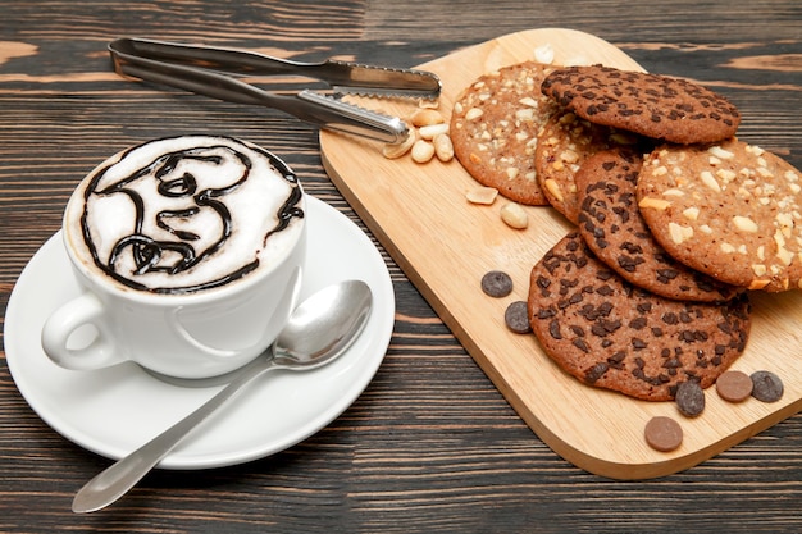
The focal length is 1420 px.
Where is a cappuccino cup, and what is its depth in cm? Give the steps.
Location: (181, 259)
Endpoints: (55, 361), (288, 169)
Size in pixels = √((288 − 55)² + (361 − 169)²) = 302 px
True size ≈ 10.8 cm
Distance = focal length × true size / size in pixels = 1420 × 10.8 / 302 = 50.8 cm
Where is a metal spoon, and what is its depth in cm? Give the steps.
Location: (287, 352)
Endpoints: (74, 511), (369, 291)
Size in pixels = √((369 − 74)² + (511 − 291)²) = 368 px
True size ≈ 13.9 cm
Distance = focal length × true size / size in pixels = 1420 × 13.9 / 368 = 53.6 cm
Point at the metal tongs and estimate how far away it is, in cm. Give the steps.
Location: (299, 105)
Endpoints: (112, 54), (434, 97)
Size in pixels = √((434 − 112)² + (97 − 54)²) = 325 px
True size ≈ 15.9 cm
Distance = focal length × true size / size in pixels = 1420 × 15.9 / 325 = 69.5 cm
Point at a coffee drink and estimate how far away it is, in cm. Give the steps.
Location: (185, 215)
Endpoints: (64, 228), (300, 202)
Size in pixels = √((300 − 64)² + (228 − 202)²) = 237 px
True size ≈ 8.6 cm
Distance = focal length × true size / size in pixels = 1420 × 8.6 / 237 = 51.5 cm
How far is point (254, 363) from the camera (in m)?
0.540
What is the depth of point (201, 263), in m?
0.499
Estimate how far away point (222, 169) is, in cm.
52.9
